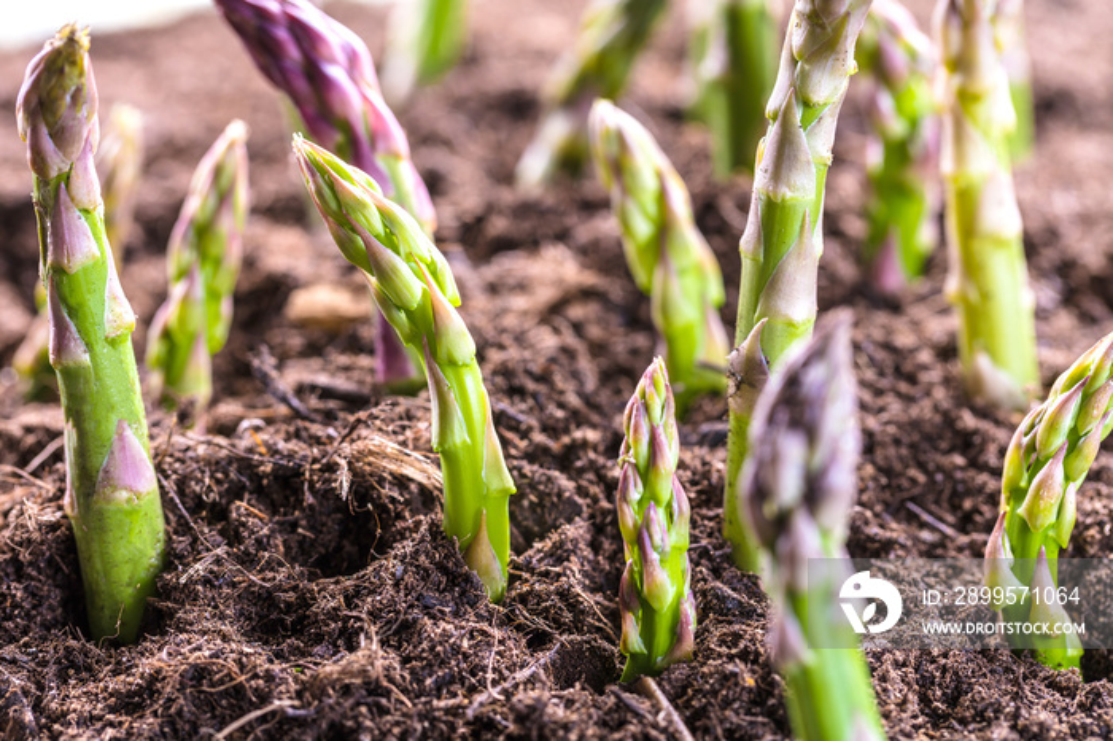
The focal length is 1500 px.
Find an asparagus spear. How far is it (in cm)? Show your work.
Position in the image: (93, 341)
Endpoints: (50, 40), (126, 641)
Size in pixels = sqrt((126 - 50)^2 + (641 - 40)^2) = 606 px
True size: about 12.5 cm
Distance = focal length * true size / size in pixels = 1500 * 12.5 / 606 = 30.9 cm
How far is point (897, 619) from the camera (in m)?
0.330
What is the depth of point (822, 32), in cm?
29.0
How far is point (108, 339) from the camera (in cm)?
30.9
